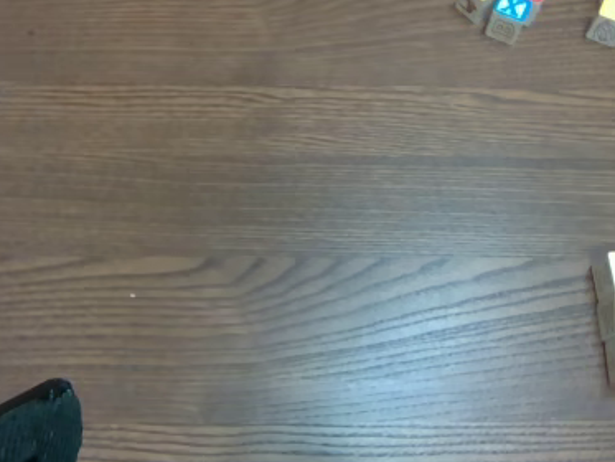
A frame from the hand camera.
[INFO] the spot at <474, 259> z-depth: 40.6 cm
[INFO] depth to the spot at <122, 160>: 44.5 cm
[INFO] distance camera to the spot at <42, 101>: 46.9 cm
